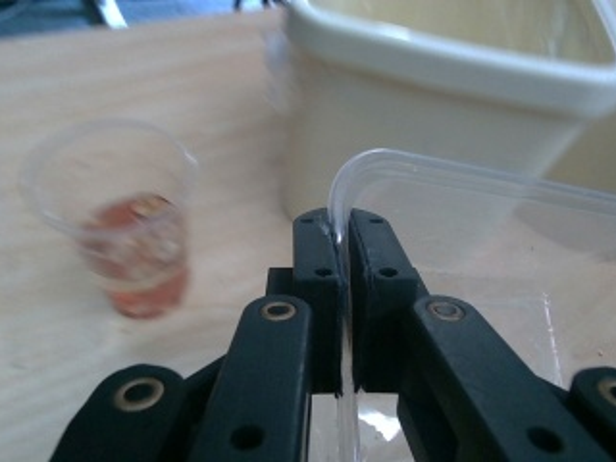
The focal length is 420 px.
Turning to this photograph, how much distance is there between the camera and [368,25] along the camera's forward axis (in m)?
0.178

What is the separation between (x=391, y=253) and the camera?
0.086 meters

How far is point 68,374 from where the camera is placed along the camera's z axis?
21.4cm

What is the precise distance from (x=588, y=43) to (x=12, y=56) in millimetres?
451

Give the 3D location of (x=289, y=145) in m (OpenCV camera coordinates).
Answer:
(-0.011, -0.050, 0.246)

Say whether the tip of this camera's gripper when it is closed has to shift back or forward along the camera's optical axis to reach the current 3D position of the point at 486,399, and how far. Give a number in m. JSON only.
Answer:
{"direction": "back", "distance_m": 0.061}

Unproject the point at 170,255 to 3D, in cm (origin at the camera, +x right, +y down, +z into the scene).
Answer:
(-7.0, 1.2, 21.0)

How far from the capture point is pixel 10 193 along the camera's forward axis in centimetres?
28.0

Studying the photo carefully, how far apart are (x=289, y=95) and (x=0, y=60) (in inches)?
12.55

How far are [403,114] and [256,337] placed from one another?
0.533 ft

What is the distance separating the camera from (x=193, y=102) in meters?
0.364

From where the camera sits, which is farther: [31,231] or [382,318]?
[31,231]

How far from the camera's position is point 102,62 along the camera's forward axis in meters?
0.386

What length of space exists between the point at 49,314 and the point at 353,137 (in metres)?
0.196

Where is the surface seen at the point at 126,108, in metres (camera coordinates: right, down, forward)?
(-0.154, -0.103, 0.349)

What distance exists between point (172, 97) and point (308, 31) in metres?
0.224

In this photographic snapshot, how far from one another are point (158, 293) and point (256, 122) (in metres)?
0.188

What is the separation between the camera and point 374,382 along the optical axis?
3.29 inches

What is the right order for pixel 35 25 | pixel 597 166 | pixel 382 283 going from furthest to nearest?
1. pixel 35 25
2. pixel 597 166
3. pixel 382 283

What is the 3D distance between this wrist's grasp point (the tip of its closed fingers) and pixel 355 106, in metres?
0.114

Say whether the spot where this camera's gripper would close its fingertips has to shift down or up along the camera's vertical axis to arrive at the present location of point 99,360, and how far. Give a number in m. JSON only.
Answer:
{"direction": "down", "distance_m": 0.062}

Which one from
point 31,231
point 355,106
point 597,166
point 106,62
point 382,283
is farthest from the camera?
point 106,62

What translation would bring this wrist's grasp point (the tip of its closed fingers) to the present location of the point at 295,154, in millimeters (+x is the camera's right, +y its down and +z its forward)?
(-14, -52, 132)

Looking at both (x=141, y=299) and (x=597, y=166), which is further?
(x=597, y=166)

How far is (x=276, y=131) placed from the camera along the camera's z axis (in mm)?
354

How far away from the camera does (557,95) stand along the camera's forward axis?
174 mm

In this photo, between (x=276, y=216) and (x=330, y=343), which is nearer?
(x=330, y=343)
